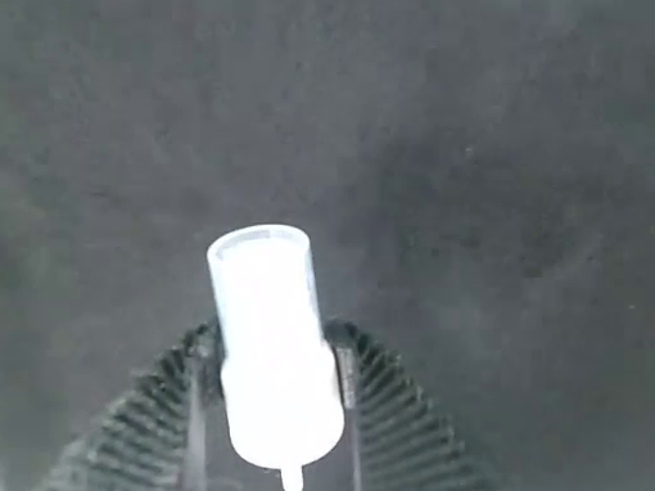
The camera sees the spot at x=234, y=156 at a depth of 15.8 centimetres.
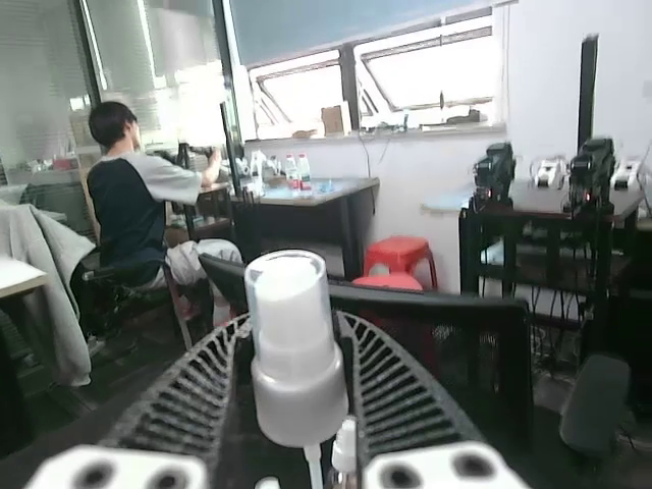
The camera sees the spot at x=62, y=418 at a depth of 158.3 centimetres.
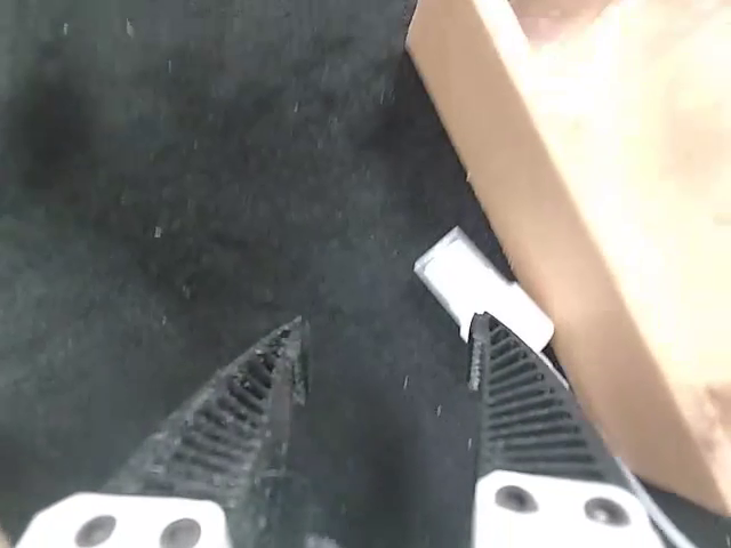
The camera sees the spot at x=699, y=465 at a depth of 12.0 centimetres.
